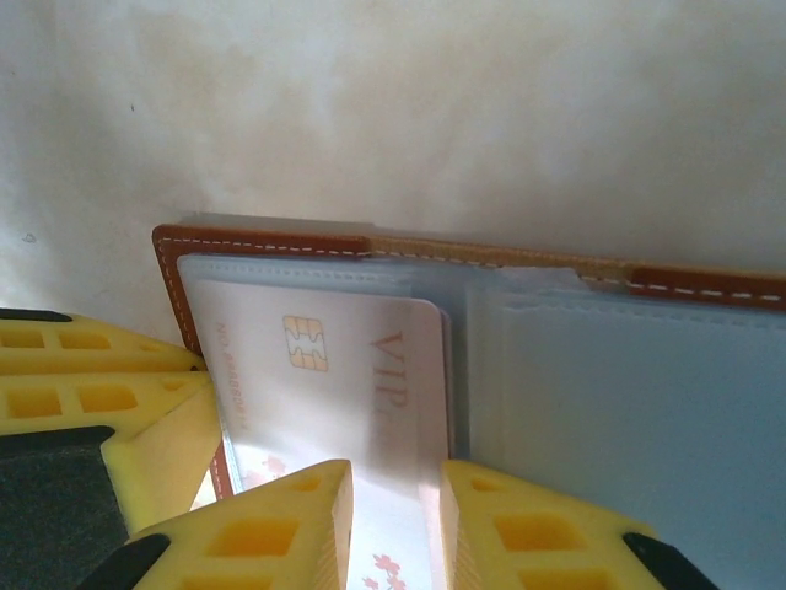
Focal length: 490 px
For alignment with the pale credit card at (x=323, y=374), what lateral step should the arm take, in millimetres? The sideways correction needed to align the end effector with the pale credit card at (x=323, y=374) is 15 mm left.
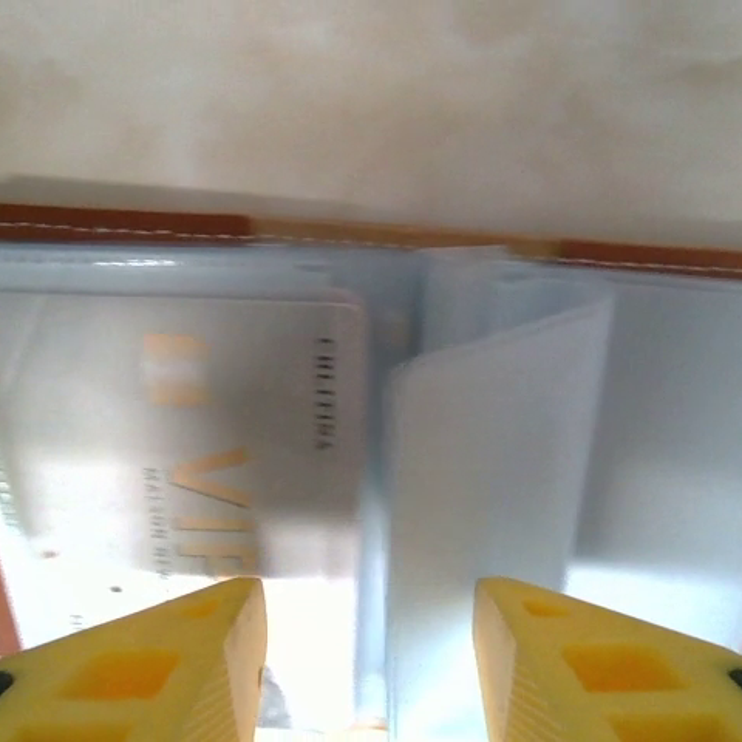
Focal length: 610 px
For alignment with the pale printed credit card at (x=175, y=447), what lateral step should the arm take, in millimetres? The sideways correction needed to align the end effector with the pale printed credit card at (x=175, y=447) is 29 mm left.
